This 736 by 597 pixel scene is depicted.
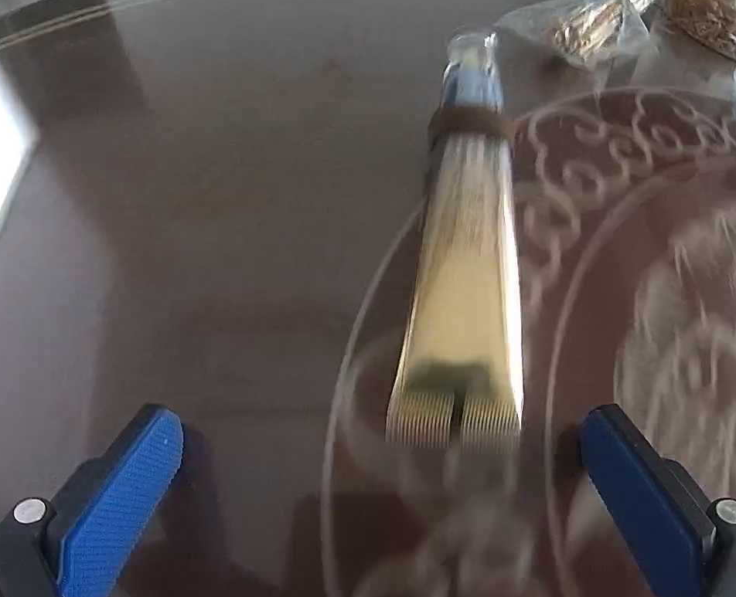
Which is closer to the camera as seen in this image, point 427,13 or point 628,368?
point 628,368

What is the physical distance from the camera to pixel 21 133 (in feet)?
0.556

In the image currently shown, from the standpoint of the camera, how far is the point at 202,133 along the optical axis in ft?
0.524

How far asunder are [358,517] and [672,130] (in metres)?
0.184

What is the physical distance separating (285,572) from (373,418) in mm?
42

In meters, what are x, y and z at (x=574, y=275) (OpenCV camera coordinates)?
(0.059, -0.006, 0.127)

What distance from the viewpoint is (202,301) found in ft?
0.414

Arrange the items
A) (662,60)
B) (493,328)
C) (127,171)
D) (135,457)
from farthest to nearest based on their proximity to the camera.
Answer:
(662,60), (127,171), (493,328), (135,457)

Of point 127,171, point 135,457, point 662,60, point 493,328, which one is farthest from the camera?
point 662,60

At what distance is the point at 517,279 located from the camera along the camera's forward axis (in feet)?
0.416

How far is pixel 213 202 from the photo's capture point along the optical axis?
0.470 ft

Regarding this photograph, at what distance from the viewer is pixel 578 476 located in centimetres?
10.1

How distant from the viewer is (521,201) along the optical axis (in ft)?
0.460

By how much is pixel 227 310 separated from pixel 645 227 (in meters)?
0.131

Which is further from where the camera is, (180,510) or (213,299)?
(213,299)

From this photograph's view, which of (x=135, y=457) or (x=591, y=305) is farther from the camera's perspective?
(x=591, y=305)

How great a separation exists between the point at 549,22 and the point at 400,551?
0.217 meters

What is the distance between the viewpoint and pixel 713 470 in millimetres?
97

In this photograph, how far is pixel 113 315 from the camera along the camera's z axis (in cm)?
12.5

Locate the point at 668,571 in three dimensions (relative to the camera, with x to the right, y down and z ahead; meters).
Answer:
(0.051, 0.048, 0.060)

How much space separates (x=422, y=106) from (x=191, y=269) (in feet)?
0.324

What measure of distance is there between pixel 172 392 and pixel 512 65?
176 mm

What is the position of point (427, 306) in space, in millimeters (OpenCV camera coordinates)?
(14, 2, 116)
